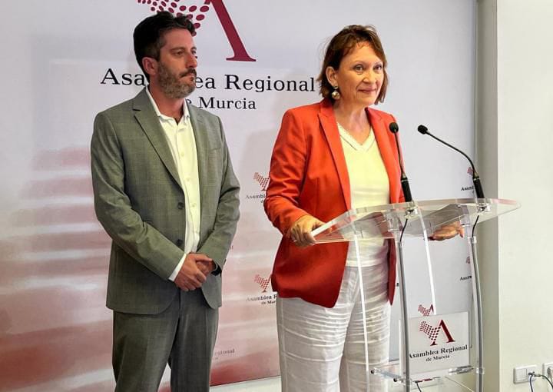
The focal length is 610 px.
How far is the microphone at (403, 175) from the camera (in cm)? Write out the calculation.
Opposite edges: (392, 121), (408, 202)
Actual size across the view ≈ 21.7 cm
Size in the image = √((408 - 392)² + (202 - 121)²) = 83 px
Depth = focal length × actual size / size in the image = 610 × 21.7 / 83 = 159.5 cm
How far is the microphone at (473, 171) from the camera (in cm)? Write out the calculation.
Opposite edges: (420, 124), (484, 198)
Actual size across the view ≈ 26.6 cm
Size in the image = √((484 - 420)² + (198 - 124)²) = 98 px
Depth = focal length × actual size / size in the image = 610 × 26.6 / 98 = 165.6 cm
